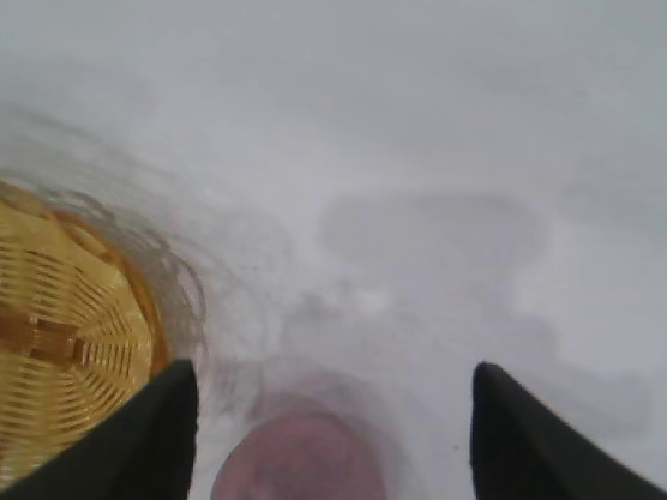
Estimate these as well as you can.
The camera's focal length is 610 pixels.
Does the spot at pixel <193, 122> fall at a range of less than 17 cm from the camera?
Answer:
No
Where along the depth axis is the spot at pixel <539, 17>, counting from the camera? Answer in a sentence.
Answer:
The picture puts the spot at pixel <539, 17> at a depth of 23 cm.
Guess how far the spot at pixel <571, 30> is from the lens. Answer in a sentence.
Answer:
Seen from the camera, the spot at pixel <571, 30> lies at a depth of 23 cm.
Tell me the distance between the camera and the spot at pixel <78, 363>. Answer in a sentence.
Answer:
In camera coordinates, the spot at pixel <78, 363> has a depth of 25 cm.
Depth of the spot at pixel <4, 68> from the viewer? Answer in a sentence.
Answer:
The distance from the camera to the spot at pixel <4, 68> comes out to 27 cm.
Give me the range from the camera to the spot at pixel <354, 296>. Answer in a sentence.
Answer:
Along the camera's viewing axis, the spot at pixel <354, 296> is 24 cm out.
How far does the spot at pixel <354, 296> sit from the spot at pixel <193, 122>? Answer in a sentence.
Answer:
A string stretched from the spot at pixel <193, 122> to the spot at pixel <354, 296> would measure 10 cm.
